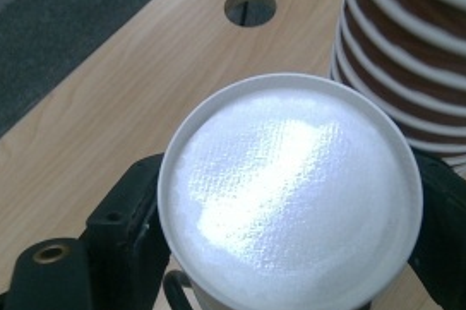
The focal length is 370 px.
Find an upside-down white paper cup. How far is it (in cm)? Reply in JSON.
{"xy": [290, 209], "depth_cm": 7.6}
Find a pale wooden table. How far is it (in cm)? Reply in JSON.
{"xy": [249, 5], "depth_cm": 35.3}
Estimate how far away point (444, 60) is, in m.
0.111
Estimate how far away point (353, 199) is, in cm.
7.7
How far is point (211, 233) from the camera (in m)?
0.075
